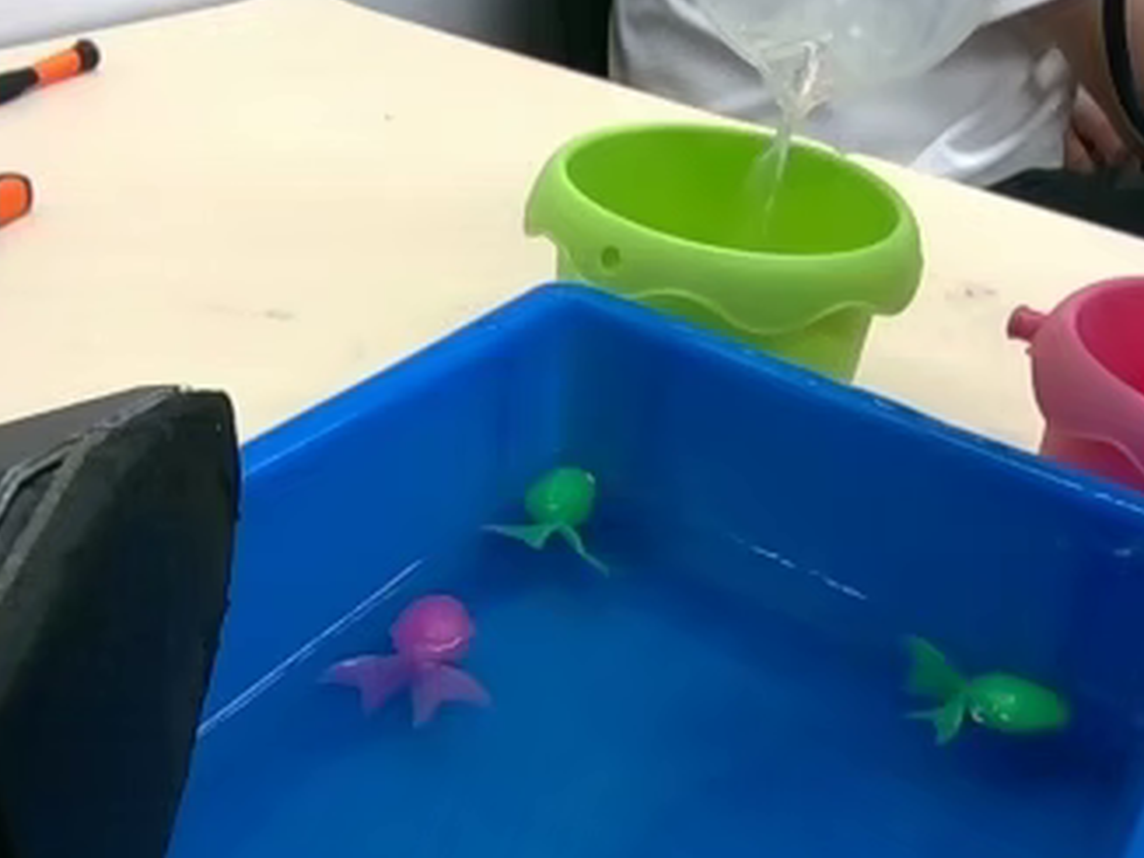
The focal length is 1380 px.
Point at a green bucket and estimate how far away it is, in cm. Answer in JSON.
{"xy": [673, 243], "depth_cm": 35.5}
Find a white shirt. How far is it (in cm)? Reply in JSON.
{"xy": [977, 120], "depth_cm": 84.6}
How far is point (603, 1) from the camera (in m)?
1.036
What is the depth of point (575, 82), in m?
0.771
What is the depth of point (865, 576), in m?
0.326
